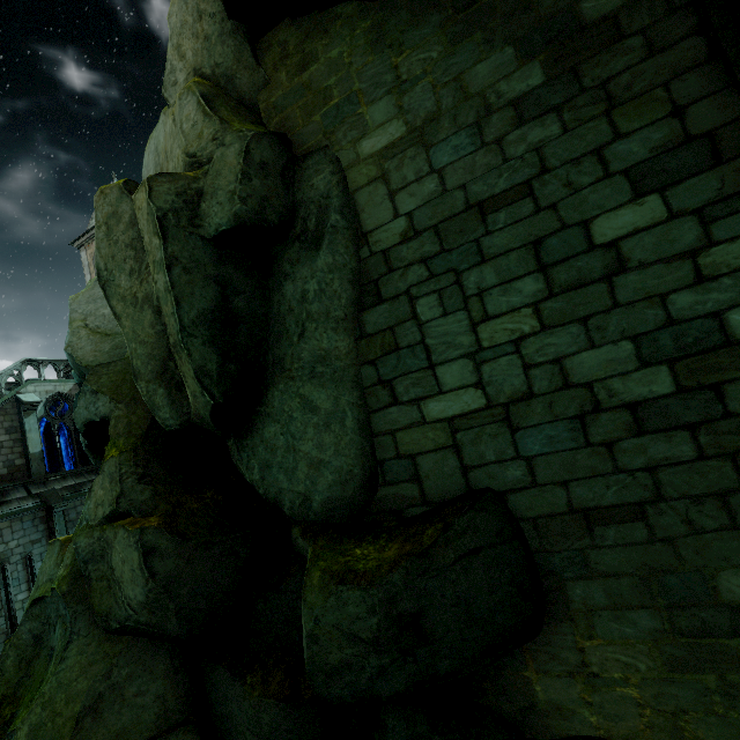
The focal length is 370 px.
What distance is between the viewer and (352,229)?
6.72 metres

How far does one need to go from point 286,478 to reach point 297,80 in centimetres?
768

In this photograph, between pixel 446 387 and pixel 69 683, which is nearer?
pixel 446 387

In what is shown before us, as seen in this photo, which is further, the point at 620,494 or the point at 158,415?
the point at 158,415

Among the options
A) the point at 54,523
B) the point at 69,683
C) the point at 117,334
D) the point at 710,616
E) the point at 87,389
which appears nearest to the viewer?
the point at 710,616

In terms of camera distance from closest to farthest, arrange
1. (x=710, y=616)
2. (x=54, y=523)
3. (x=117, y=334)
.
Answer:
(x=710, y=616)
(x=117, y=334)
(x=54, y=523)

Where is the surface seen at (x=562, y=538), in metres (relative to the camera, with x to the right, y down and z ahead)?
(2.80, 2.45, 5.38)

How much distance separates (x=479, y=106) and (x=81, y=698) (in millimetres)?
12577

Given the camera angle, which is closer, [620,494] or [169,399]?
[620,494]

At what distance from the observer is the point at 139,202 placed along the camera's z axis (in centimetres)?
684

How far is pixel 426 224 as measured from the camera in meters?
6.21

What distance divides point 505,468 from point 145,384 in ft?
22.8

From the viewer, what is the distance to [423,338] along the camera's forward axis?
622 cm

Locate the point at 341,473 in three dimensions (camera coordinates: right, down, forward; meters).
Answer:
(-0.50, 1.84, 6.58)

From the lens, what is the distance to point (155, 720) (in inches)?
274

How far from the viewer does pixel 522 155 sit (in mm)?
5613

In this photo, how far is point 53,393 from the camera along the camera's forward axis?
21016 millimetres

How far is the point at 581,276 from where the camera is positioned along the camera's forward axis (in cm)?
530

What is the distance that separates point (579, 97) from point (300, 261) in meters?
5.00

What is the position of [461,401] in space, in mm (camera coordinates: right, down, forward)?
(1482, 513, 5965)

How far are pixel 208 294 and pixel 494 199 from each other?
16.7 ft

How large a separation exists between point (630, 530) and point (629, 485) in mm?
613

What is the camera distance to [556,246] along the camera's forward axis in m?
5.42
